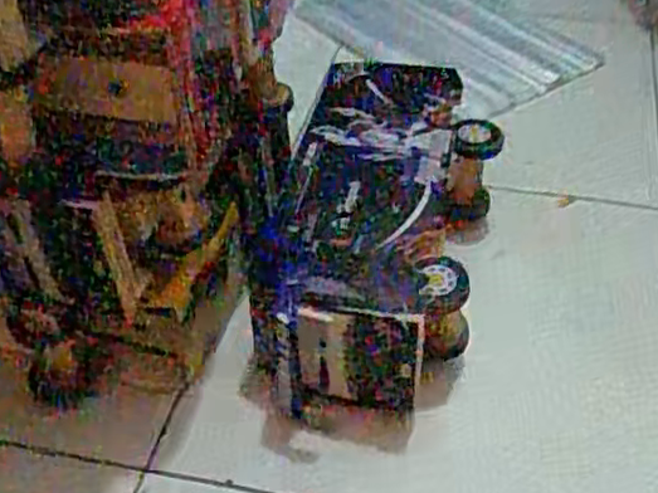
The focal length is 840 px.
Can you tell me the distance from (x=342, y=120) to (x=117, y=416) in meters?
0.306

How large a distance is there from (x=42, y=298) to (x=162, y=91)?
7.56 inches

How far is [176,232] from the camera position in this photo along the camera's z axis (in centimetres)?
58.7

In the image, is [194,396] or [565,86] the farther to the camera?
[565,86]

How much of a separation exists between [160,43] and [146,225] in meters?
0.146

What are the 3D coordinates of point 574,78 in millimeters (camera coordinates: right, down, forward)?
(275, -188, 939)

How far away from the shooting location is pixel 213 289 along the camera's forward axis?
62.8 cm

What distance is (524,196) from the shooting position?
795 millimetres

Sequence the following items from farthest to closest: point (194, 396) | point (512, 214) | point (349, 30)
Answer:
point (349, 30)
point (512, 214)
point (194, 396)

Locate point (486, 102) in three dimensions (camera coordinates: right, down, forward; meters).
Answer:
(0.169, -0.155, 0.900)

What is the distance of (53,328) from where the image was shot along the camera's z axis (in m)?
0.619

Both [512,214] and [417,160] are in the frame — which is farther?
[512,214]

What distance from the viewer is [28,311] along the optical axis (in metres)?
0.608

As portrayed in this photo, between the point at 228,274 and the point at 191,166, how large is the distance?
10.7cm

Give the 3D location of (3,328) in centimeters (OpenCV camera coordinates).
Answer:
(-23.6, 6.0, 61.3)

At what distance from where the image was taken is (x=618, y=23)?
1.024 meters

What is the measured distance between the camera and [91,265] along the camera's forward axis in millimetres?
593

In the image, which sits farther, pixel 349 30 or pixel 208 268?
pixel 349 30

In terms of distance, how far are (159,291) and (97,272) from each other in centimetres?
4.7

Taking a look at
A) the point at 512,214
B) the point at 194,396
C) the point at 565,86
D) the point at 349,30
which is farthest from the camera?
the point at 349,30

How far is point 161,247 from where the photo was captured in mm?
593

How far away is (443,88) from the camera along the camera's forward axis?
72.7 centimetres

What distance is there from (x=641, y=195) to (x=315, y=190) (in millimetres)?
335
